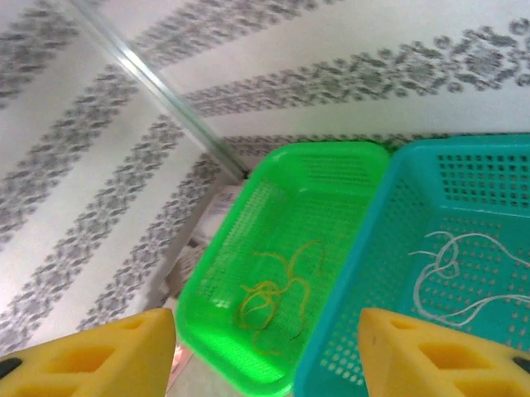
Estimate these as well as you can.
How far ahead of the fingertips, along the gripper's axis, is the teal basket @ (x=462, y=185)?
0.316 metres.
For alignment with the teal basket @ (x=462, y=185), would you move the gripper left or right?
Right.
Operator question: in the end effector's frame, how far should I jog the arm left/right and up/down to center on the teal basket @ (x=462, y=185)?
Right by 0.256 metres, down by 0.090 metres.
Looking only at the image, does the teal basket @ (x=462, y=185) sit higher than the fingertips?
Yes.
